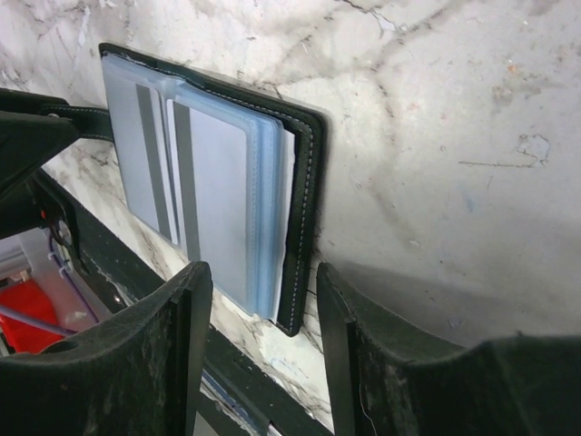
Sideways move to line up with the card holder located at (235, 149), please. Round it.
left by 1 centimeter
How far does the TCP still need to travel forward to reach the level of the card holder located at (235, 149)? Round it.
approximately 3 centimeters
